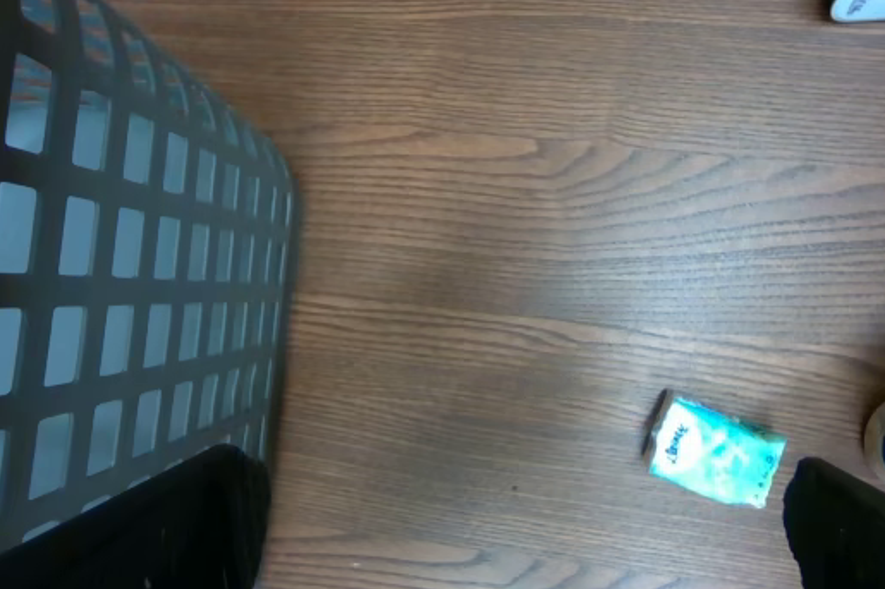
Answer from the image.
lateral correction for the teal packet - Right 11.9 centimeters
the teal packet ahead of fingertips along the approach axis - 19.1 centimeters
